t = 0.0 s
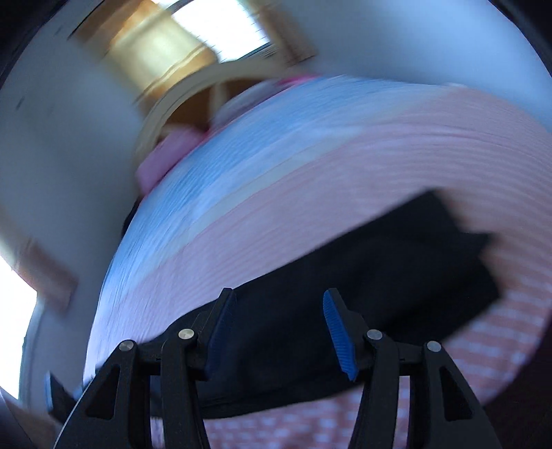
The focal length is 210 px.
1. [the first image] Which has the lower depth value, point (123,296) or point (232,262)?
point (232,262)
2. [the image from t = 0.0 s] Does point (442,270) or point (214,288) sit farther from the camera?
point (214,288)
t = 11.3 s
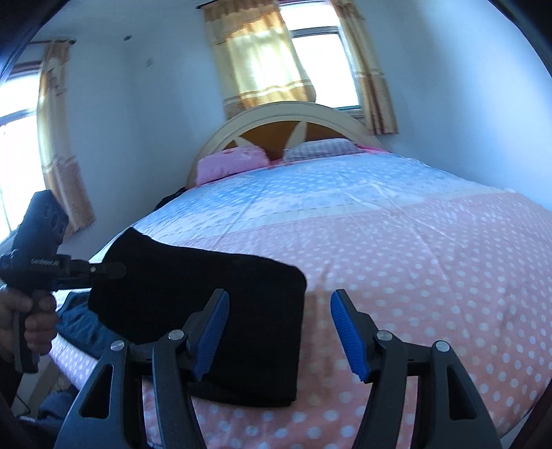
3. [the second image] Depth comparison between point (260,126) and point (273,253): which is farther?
point (260,126)
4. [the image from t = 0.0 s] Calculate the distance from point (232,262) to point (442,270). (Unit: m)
roughly 0.282 m
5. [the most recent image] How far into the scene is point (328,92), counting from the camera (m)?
roughly 1.643 m
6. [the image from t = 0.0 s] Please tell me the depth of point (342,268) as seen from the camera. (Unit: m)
roughly 0.207 m
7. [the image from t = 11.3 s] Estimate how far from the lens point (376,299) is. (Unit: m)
roughly 0.199 m
